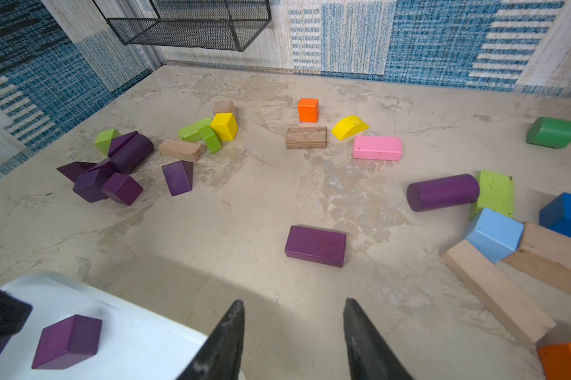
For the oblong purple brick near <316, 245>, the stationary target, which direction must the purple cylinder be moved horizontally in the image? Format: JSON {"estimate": "left"}
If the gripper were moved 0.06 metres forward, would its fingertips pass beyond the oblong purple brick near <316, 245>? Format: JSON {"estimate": false}
